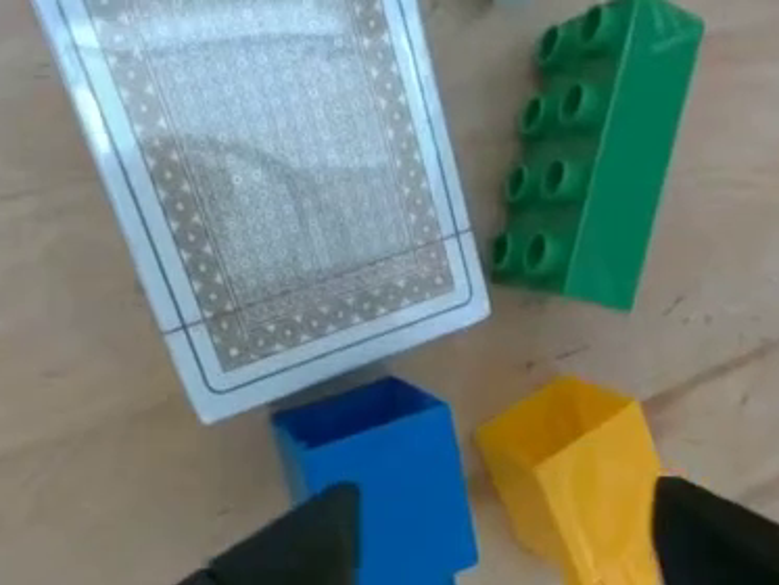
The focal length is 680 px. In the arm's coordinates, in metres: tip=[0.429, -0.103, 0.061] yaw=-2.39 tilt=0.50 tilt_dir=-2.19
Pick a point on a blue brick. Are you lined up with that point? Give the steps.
Blue brick: pixel (389, 502)
Where the gripper would land: (420, 446)
Offset right in the image ≈ -0.007 m
Offset up in the image ≈ -0.011 m
Image right, in the arm's axes = (cos(yaw), sin(yaw)) = (cos(-2.39), sin(-2.39)) = (-0.731, -0.683)
Image up, in the arm's axes = (-sin(yaw), cos(yaw)) = (0.683, -0.731)
Move = offset right * image right + offset up * image up = -0.007 * (-0.731, -0.683) + (-0.011) * (0.683, -0.731) = (-0.002, 0.013) m
New position = tip + move = (0.429, -0.103) + (-0.002, 0.013) = (0.427, -0.090) m
Distance to move = sqrt((-0.002)^2 + 0.013^2) = 0.013 m
Lined up (within 0.02 m)? 0.013 < 0.02, so yes
